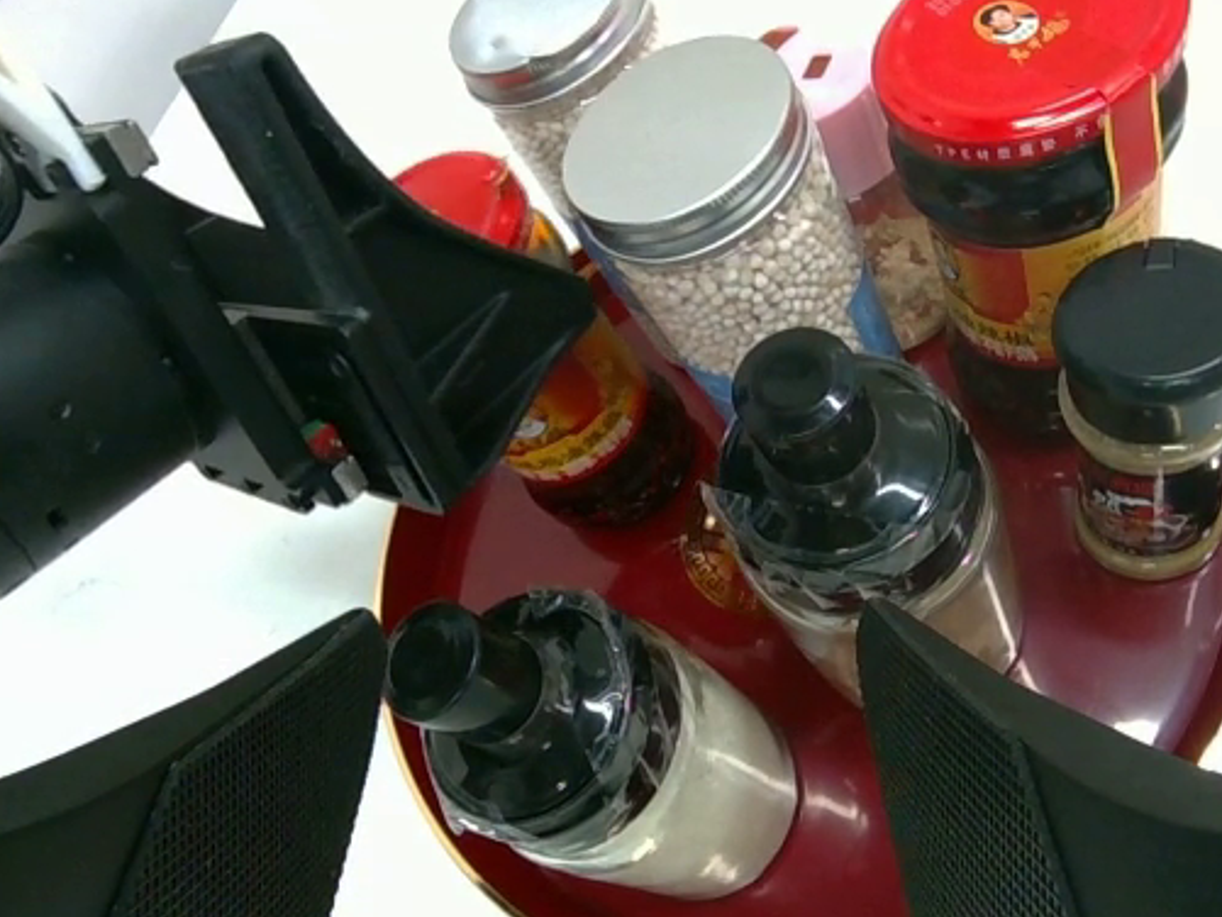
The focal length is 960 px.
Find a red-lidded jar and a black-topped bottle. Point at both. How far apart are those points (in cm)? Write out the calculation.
Red-lidded jar: at (1028, 67), depth ≈ 20.2 cm
Black-topped bottle: at (589, 747), depth ≈ 20.2 cm
Difference in the image plane ≈ 17.1 cm
Depth difference = 20.2 − 20.2 = 0.0 cm
Distance = √(difference in the image plane² + depth difference²) = √(17.1² + 0.0²) = 17.1 cm
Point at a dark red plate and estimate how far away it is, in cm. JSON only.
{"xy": [1164, 657], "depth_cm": 26.6}
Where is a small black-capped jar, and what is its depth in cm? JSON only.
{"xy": [1164, 320], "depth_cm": 19.6}
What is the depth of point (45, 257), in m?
0.188
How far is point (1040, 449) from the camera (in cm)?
30.6
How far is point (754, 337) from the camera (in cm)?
24.2
